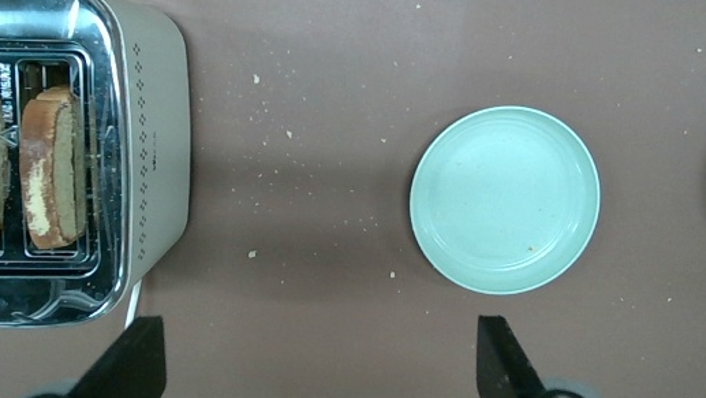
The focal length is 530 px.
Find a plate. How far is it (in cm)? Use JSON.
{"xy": [505, 192], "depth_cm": 55.8}
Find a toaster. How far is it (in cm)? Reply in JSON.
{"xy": [22, 32], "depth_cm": 35.3}
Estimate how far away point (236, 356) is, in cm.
57.4
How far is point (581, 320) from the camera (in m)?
0.582
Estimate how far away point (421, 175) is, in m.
0.546
